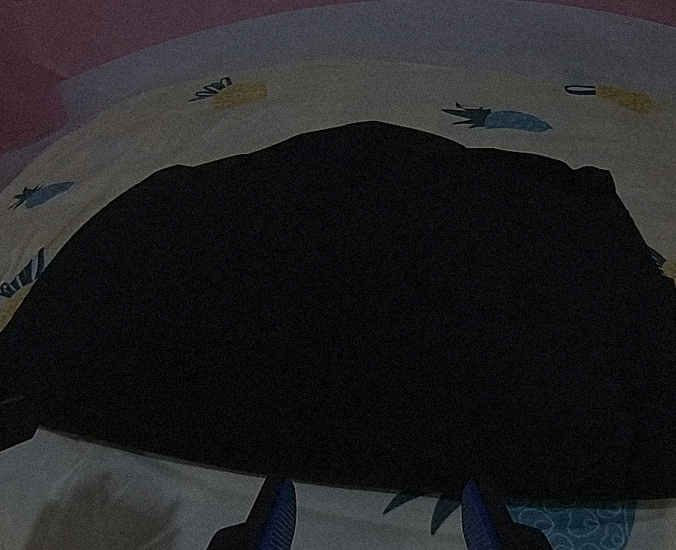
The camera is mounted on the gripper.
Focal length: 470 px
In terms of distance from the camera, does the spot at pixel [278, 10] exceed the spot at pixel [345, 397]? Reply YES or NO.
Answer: YES.
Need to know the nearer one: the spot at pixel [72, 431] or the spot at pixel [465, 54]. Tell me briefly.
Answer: I'd say the spot at pixel [72, 431].
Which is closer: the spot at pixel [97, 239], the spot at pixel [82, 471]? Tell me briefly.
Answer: The spot at pixel [82, 471] is closer.
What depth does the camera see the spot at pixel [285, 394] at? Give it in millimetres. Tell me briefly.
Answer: Roughly 267 mm.
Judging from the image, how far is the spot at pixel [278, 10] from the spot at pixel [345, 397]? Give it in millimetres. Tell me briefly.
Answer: Somewhere around 889 mm.
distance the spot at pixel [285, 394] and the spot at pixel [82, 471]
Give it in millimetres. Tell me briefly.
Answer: Best guess: 165 mm.
